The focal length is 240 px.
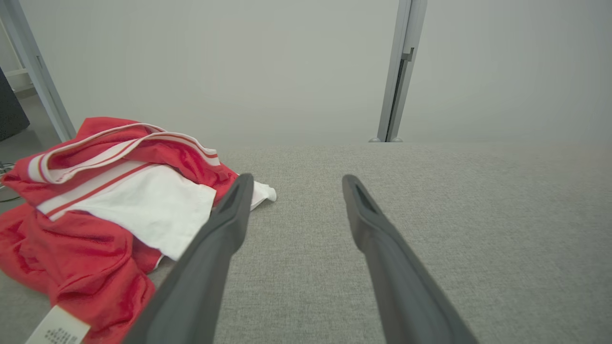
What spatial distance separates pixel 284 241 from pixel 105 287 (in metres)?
0.139

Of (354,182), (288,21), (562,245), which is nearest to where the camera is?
(354,182)

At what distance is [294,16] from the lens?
0.569 meters

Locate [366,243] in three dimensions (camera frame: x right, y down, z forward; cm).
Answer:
(2.0, 2.6, 7.6)

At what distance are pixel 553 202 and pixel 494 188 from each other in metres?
0.064

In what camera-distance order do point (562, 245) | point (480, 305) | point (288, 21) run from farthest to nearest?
point (288, 21) → point (562, 245) → point (480, 305)

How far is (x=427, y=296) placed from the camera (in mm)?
55

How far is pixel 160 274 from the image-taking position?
19.7cm

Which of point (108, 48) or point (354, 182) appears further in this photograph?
point (108, 48)

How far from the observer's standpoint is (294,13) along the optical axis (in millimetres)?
564

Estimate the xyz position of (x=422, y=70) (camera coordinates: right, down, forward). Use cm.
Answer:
(32.2, -26.1, 63.2)

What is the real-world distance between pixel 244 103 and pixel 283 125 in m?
0.131

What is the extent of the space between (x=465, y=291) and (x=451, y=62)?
0.637 metres

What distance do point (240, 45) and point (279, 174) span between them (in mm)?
442

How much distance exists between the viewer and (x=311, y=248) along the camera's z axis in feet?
0.713

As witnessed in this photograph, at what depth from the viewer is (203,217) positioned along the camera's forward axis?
0.711 ft

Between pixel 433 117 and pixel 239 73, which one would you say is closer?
pixel 239 73

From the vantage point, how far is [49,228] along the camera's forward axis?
0.162 m

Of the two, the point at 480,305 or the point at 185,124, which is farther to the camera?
the point at 185,124

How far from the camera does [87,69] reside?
62.5 cm

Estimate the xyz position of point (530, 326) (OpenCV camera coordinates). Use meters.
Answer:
(0.163, 0.116, 0.157)

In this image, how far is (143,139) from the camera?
0.721ft

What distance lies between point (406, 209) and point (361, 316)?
0.427 feet
